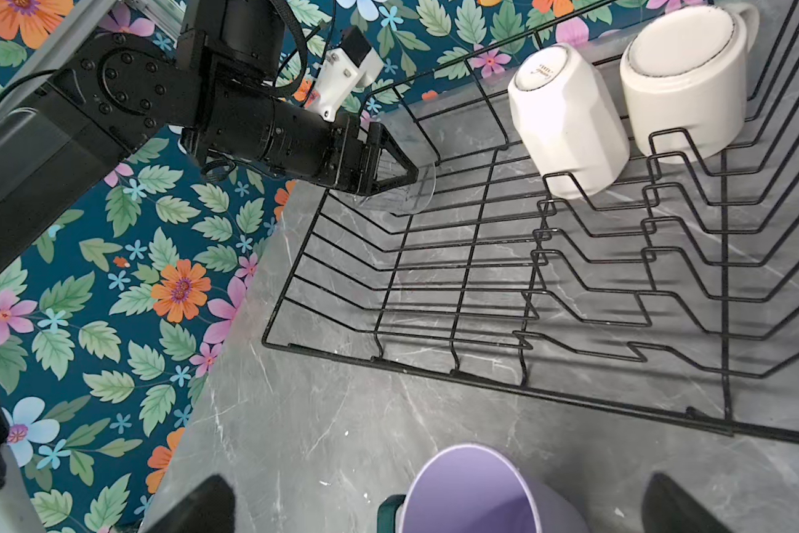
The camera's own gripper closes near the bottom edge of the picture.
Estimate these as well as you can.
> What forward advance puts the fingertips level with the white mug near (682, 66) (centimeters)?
It's 26 cm.
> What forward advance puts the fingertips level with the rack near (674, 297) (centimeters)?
It's 22 cm.
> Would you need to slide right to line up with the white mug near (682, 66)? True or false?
True.
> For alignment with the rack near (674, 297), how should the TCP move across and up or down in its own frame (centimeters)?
Go 20 cm right and 9 cm down.
